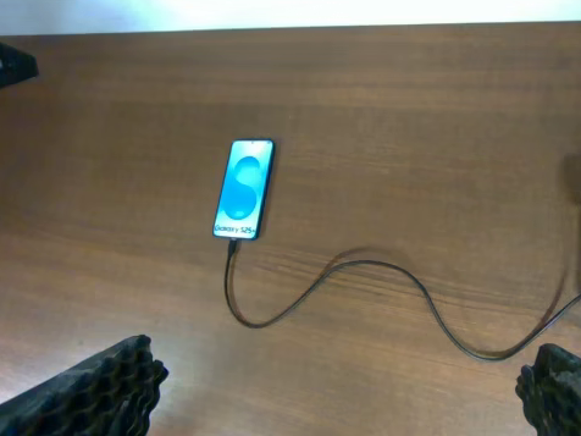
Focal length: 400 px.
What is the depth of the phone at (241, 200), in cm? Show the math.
True size ≈ 15.4 cm
Opposite edges: (235, 237), (253, 141)
Size in the image = √((253 - 235)² + (237 - 141)²) = 98 px
Distance = focal length · true size / size in the image = 400 · 15.4 / 98 = 62.9 cm
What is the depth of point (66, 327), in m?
0.62
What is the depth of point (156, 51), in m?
0.75
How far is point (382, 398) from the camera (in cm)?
48.5
